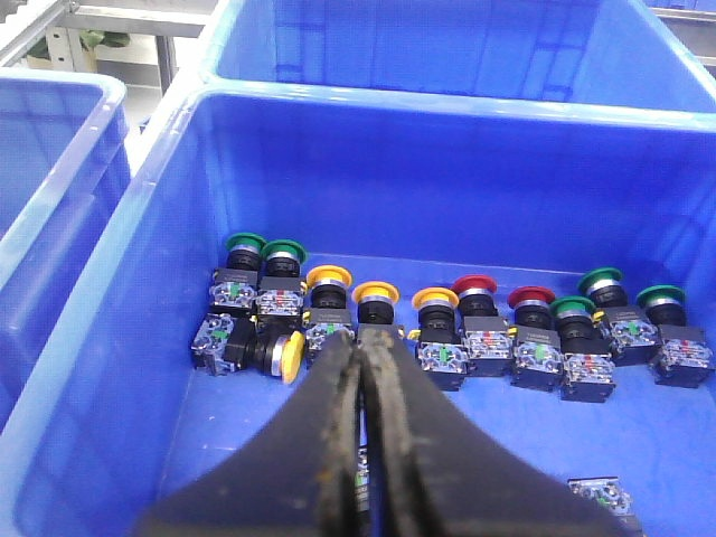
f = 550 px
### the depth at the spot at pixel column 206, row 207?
about 417 mm

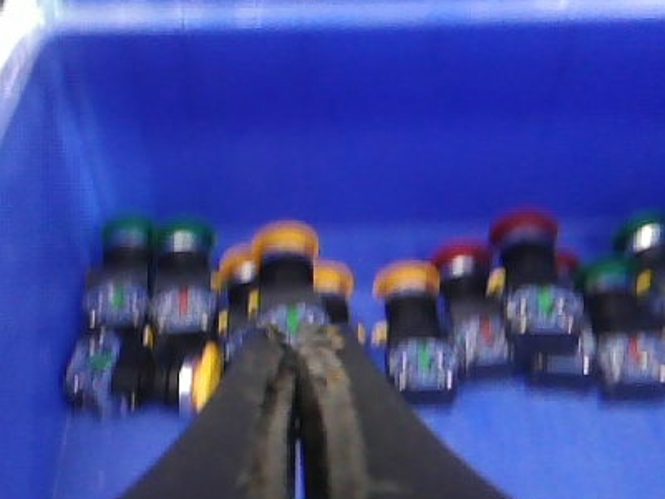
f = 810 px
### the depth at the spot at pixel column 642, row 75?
about 449 mm

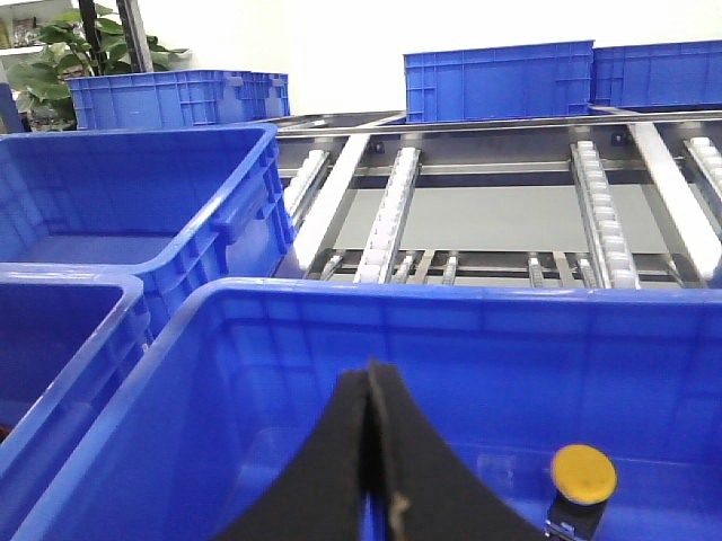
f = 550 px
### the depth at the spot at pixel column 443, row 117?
about 1409 mm

